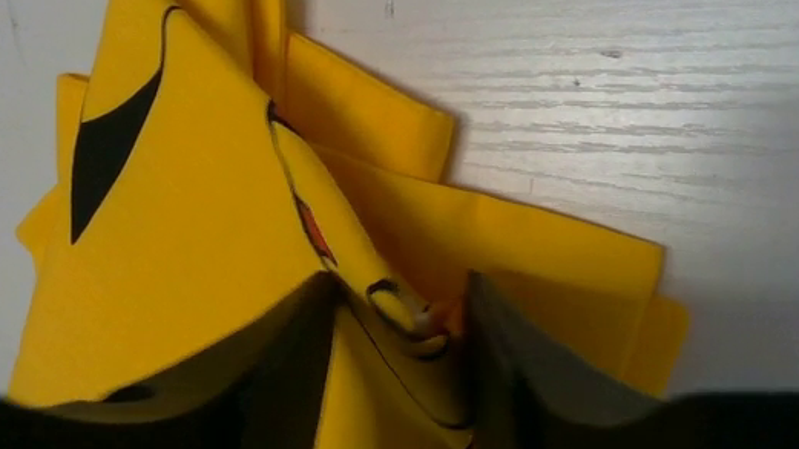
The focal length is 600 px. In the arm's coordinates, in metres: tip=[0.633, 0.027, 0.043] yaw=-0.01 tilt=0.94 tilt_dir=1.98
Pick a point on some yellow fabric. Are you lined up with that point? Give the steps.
Yellow fabric: at (243, 193)
Spot straight below the gripper: (399, 284)
Gap right in the image: about -0.040 m
Gap up in the image: about 0.022 m
Image right, in the arm's axes = (cos(yaw), sin(yaw)) = (cos(-0.01), sin(-0.01)) = (1.000, -0.010)
Image up, in the arm's axes = (-sin(yaw), cos(yaw)) = (0.010, 1.000)
Move = gap right * image right + gap up * image up = -0.040 * (1.000, -0.010) + 0.022 * (0.010, 1.000) = (-0.040, 0.022) m
Goal = tip + move = (0.633, 0.027) + (-0.040, 0.022) = (0.593, 0.049) m
Length of the move = sqrt((-0.040)^2 + 0.022^2) = 0.046 m
Lined up (within 0.02 m)? 0.046 >= 0.02, so no
